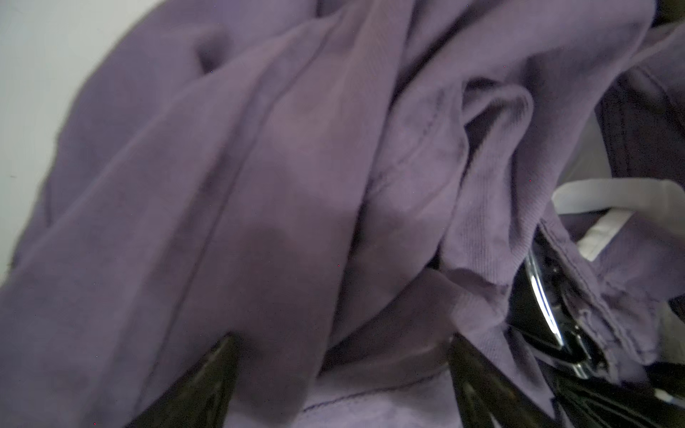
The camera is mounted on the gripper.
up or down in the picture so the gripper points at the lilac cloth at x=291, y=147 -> Up
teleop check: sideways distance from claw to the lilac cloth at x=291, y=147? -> 0.019 m left
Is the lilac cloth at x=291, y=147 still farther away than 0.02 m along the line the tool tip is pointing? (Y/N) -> Y
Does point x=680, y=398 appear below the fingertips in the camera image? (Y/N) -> Y
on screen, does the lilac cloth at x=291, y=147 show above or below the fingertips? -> Above
